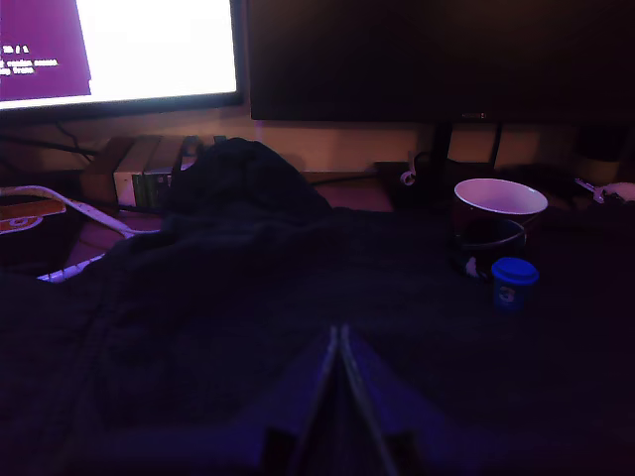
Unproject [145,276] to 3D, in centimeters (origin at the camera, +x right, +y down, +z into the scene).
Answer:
(-14.4, 2.8, 37.0)

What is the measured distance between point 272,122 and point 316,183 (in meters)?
0.111

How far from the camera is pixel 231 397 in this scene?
0.995 feet

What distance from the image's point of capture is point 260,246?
0.432 metres

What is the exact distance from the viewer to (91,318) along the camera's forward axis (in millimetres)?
352

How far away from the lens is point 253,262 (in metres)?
0.421

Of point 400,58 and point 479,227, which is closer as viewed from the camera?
point 479,227

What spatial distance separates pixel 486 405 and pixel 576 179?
458 millimetres

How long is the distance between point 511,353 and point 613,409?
0.070 m

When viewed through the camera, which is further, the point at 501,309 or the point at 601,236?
the point at 601,236

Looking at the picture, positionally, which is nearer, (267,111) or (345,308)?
(345,308)

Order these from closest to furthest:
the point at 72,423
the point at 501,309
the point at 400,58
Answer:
1. the point at 72,423
2. the point at 501,309
3. the point at 400,58

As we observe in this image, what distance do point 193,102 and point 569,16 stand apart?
0.456 metres

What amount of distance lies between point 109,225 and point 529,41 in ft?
1.718

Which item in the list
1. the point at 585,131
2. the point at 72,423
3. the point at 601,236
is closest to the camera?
the point at 72,423

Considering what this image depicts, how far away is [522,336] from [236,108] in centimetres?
48.4

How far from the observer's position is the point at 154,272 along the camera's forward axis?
1.224ft

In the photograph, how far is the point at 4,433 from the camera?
0.879 feet

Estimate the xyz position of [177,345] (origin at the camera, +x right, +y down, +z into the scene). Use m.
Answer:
(-0.109, 0.079, 0.342)

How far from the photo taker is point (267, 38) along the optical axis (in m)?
0.513

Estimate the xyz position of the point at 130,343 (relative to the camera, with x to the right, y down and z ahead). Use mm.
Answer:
(-141, 76, 334)

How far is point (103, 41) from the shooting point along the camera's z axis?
1.671 ft

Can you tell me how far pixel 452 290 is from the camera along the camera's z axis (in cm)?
40.9
